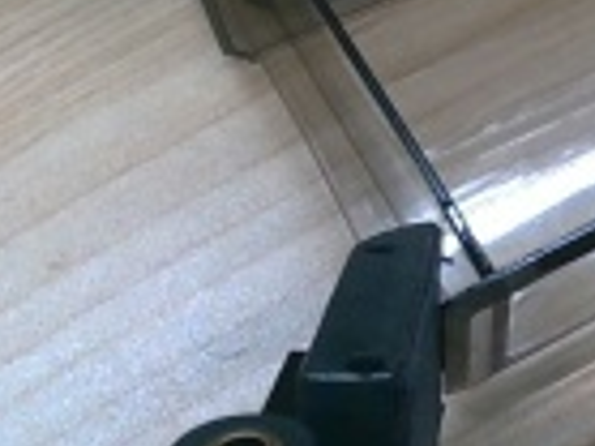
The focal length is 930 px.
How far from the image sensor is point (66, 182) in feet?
0.665

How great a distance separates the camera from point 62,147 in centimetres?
20.7

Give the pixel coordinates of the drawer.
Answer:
(588, 100)

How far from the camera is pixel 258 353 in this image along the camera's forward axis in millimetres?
179

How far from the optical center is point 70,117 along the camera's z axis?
0.210 meters

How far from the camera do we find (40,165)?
0.205 metres

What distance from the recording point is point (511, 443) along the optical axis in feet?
0.565
